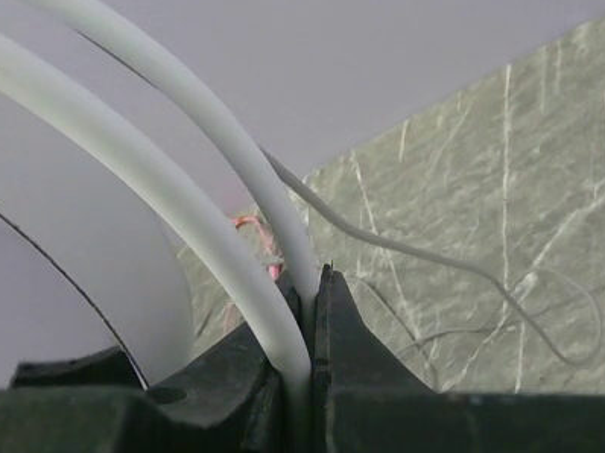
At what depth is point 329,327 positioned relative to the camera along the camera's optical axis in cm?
10.3

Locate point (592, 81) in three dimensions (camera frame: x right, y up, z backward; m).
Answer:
(0.314, 0.157, -0.627)

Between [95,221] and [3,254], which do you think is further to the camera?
[3,254]

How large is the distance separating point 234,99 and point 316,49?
0.13 meters

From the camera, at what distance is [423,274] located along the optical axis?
27.22 inches

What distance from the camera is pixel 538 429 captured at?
0.106 ft

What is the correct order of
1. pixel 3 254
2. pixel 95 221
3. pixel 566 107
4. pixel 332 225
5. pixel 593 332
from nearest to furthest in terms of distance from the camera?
pixel 95 221 → pixel 593 332 → pixel 566 107 → pixel 332 225 → pixel 3 254

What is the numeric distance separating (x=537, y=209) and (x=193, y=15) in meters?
0.42

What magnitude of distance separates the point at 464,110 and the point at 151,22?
38.4 cm

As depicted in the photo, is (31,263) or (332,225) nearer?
(332,225)

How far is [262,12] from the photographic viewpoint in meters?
0.64

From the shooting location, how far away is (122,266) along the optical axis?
0.396ft

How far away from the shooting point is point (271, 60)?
0.70 metres

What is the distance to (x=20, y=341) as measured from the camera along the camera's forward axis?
3.172 feet

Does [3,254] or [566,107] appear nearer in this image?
[566,107]

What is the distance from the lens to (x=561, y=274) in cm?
57.8

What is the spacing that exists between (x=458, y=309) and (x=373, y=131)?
0.961 feet

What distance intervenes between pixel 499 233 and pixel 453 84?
0.22 m

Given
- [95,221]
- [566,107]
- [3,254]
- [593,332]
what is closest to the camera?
[95,221]

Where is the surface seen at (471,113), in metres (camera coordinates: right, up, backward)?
(0.209, 0.140, -0.725)

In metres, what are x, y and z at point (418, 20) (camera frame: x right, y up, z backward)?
(0.130, 0.231, -0.657)

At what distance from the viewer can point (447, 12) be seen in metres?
0.65

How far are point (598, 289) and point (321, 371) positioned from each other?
540 millimetres
